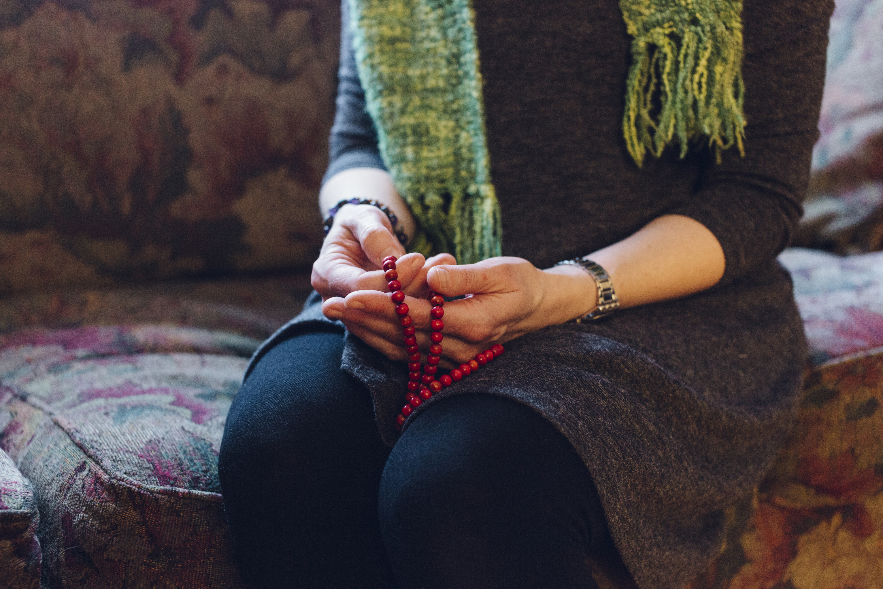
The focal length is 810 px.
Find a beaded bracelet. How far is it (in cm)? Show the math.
Location: (365, 202)
Edges: (329, 209), (397, 221)
Apparent size = √((397 − 329)² + (221 − 209)²) = 69 px
Actual size ≈ 6.0 cm
Depth = focal length × actual size ÷ apparent size = 810 × 6.0 ÷ 69 = 70.4 cm
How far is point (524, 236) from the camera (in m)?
0.699
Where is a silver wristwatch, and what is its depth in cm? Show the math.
Location: (602, 290)
Edges: (582, 258), (607, 315)
Apparent size = √((607 − 582)² + (315 − 258)²) = 62 px
Actual size ≈ 4.8 cm
Depth = focal length × actual size ÷ apparent size = 810 × 4.8 ÷ 62 = 62.7 cm
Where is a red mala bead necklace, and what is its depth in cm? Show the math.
Location: (427, 371)
Edges: (394, 256), (440, 390)
Apparent size = √((440 − 394)² + (390 − 256)²) = 142 px
Actual size ≈ 9.9 cm
Depth = focal length × actual size ÷ apparent size = 810 × 9.9 ÷ 142 = 56.5 cm
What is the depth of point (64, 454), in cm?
59.4
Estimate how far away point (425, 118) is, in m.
0.708
